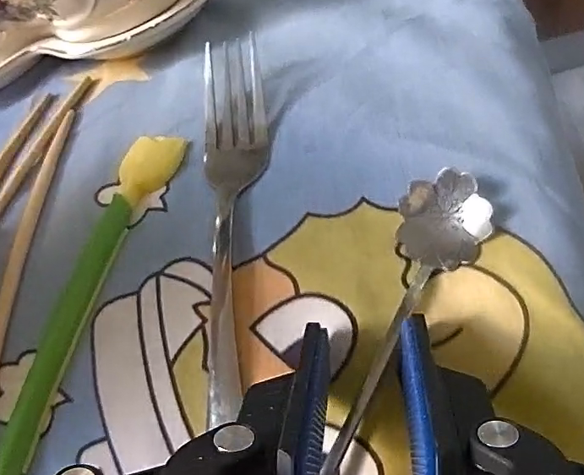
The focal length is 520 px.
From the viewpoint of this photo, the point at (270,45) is 21 cm away.
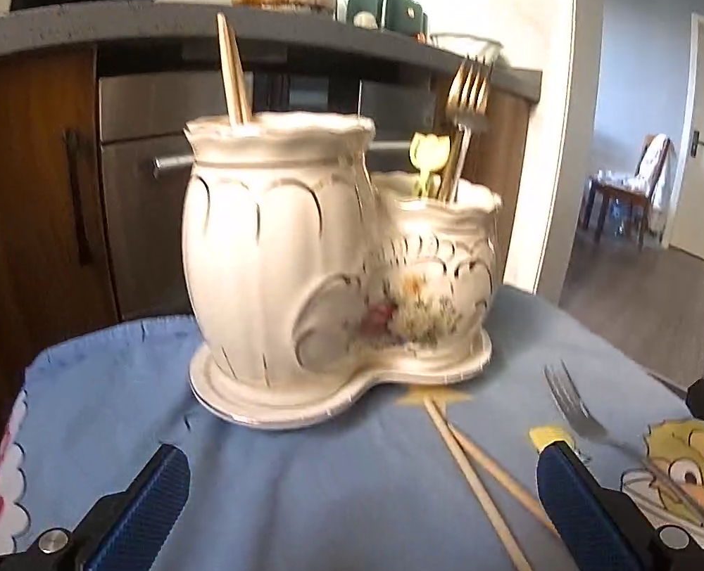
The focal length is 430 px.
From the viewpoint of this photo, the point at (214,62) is 48 cm away.
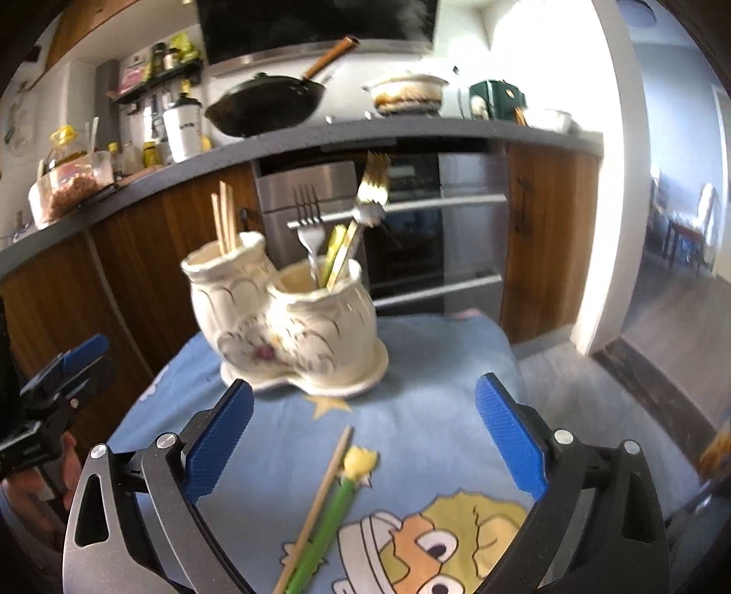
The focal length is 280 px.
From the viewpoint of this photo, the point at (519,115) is 79 cm away.
